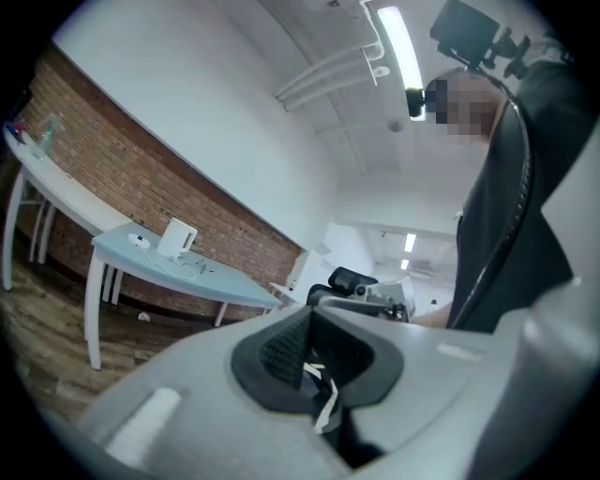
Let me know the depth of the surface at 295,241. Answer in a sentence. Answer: The surface at 295,241 sits about 2.06 m away.
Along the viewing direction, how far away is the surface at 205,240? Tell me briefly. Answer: Somewhere near 1.24 m.
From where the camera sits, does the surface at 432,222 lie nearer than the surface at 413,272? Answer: Yes.
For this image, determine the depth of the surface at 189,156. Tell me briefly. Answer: 0.89 m, roughly.
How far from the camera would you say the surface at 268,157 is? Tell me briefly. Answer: Depth: 1.48 m.
